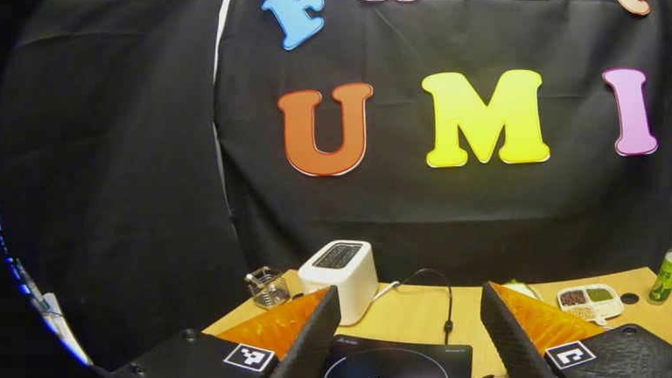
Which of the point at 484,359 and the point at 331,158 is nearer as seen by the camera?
the point at 484,359

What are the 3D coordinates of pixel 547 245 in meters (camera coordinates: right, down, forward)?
(0.541, 0.188, 0.570)

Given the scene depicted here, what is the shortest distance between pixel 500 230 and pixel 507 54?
531 mm

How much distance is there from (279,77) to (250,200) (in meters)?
0.451

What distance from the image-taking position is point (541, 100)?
0.517m

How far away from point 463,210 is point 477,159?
15.2 cm

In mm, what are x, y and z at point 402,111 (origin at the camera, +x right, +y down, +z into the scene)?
(165, -228, 681)

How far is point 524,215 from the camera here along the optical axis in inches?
23.02

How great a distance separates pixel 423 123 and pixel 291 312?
2.108ft

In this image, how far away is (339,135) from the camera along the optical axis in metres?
0.758

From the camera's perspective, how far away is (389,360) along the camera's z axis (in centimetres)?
38.0

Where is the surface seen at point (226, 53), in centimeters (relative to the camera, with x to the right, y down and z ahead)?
(-44.6, -53.5, 87.1)

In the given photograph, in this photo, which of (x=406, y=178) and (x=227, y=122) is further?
(x=227, y=122)

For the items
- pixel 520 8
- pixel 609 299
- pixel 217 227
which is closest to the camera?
pixel 609 299

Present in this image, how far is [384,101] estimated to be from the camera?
0.696m

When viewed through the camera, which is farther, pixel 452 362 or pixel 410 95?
pixel 410 95

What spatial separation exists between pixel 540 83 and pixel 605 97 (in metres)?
0.194

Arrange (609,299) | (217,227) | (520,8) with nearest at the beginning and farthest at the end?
(609,299), (520,8), (217,227)

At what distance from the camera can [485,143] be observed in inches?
23.81

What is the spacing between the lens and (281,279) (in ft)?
2.267

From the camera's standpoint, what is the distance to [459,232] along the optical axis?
663 millimetres

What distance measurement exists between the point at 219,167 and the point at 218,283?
16.99 inches

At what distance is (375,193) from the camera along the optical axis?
29.09 inches
